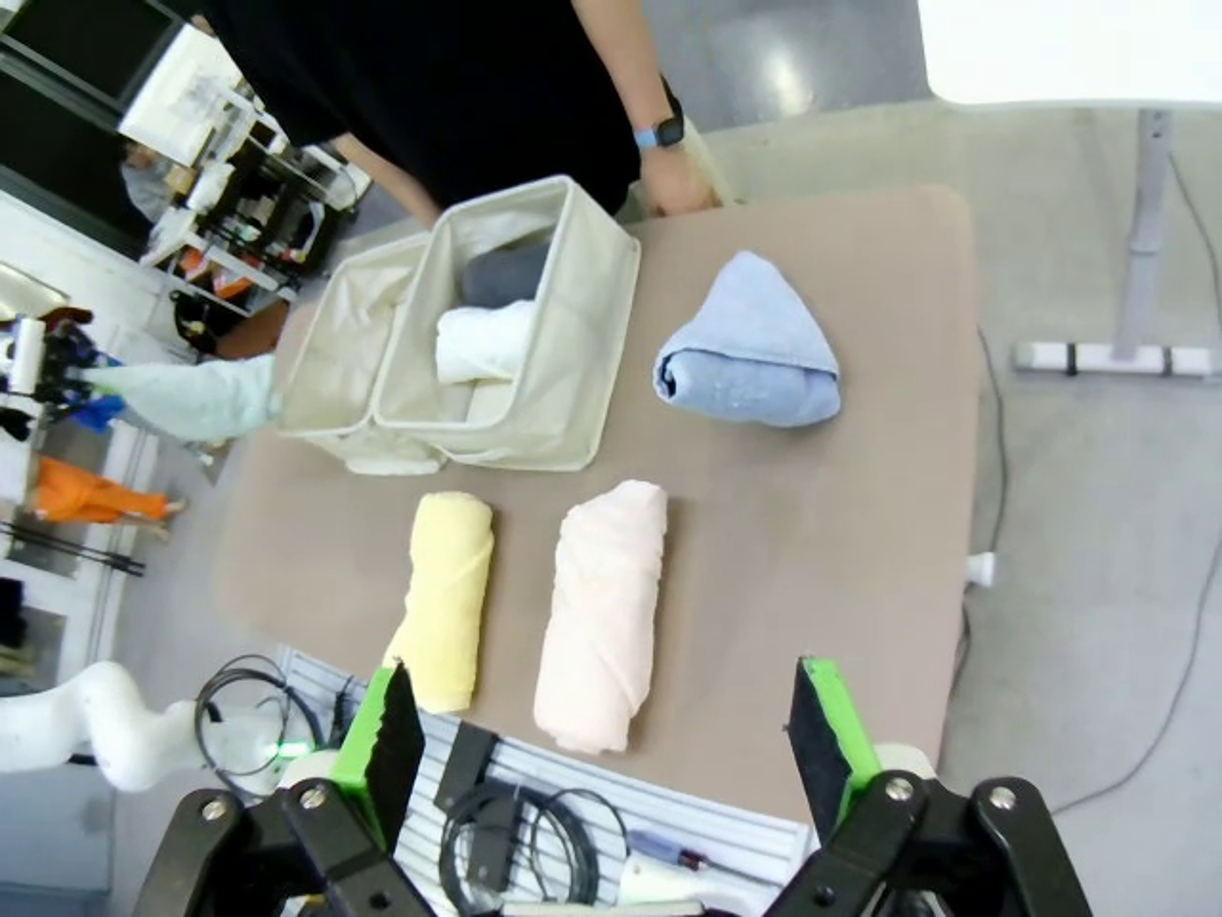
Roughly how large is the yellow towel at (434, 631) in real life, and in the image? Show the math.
Physical size ≈ 23.0 cm
Opposite edges: (425, 709), (453, 493)
Size in the image = √((453 - 425)² + (709 - 493)²) = 218 px
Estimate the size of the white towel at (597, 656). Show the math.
Physical size ≈ 23.7 cm
Opposite edges: (583, 752), (623, 483)
Size in the image = √((623 - 583)² + (752 - 483)²) = 272 px
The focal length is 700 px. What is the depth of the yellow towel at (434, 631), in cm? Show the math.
Distance from the camera = focal length · physical size / size in the image = 700 · 23.0 / 218 = 73.9 cm
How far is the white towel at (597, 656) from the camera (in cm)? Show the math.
Distance from the camera = focal length · physical size / size in the image = 700 · 23.7 / 272 = 61.0 cm
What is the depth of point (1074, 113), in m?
1.38
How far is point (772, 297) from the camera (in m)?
0.59
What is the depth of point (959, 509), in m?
0.51
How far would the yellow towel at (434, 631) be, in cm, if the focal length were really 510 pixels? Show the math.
Distance from the camera = focal length · physical size / size in the image = 510 · 23.0 / 218 = 53.8 cm
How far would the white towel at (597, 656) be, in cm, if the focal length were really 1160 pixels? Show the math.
Distance from the camera = focal length · physical size / size in the image = 1160 · 23.7 / 272 = 101.1 cm
